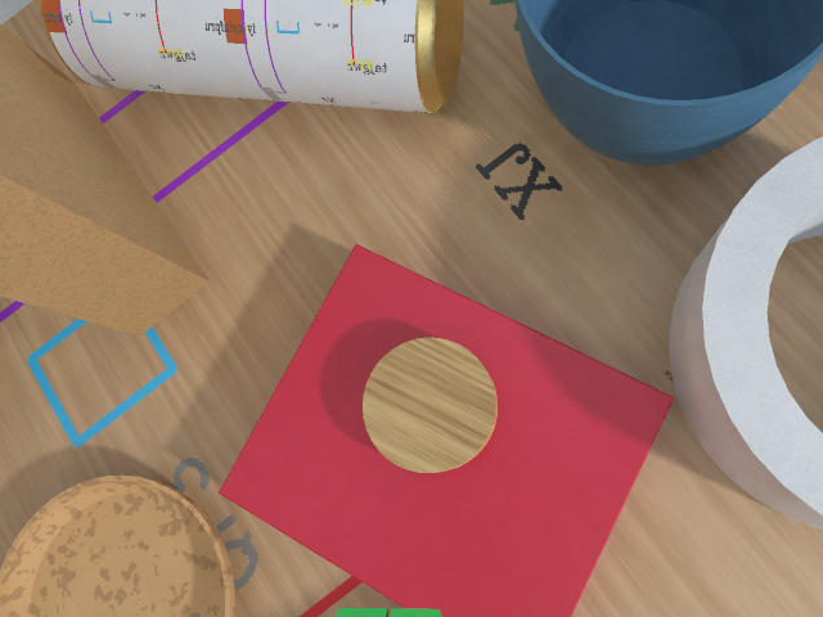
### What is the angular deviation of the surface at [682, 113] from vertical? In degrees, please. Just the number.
0

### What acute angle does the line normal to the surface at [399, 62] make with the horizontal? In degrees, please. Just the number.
34

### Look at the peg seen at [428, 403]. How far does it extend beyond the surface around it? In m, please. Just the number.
0.010

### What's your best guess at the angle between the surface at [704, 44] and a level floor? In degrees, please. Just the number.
0

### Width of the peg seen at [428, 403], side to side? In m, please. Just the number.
0.039

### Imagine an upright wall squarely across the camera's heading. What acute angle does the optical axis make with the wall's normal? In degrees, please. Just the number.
73

